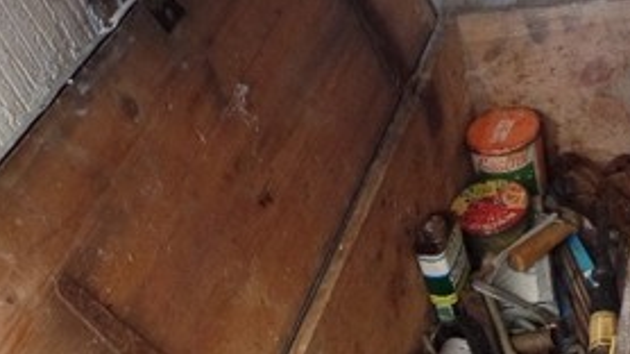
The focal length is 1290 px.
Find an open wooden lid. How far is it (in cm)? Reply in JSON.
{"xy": [168, 228], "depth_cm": 104.7}
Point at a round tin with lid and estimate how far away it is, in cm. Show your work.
Location: (508, 146)
Endpoints: (481, 114), (545, 189)
Apparent size = √((545 - 481)² + (189 - 114)²) = 99 px
True size ≈ 10.2 cm
Depth = focal length × true size / apparent size = 1290 × 10.2 / 99 = 132.9 cm
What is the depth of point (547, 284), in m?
1.298
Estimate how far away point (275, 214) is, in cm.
114.2
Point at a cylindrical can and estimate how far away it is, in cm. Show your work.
Location: (443, 264)
Endpoints: (436, 212), (449, 321)
Apparent size = √((449 - 436)² + (321 - 212)²) = 110 px
True size ≈ 10.7 cm
Depth = focal length × true size / apparent size = 1290 × 10.7 / 110 = 125.5 cm
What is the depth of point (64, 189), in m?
0.976
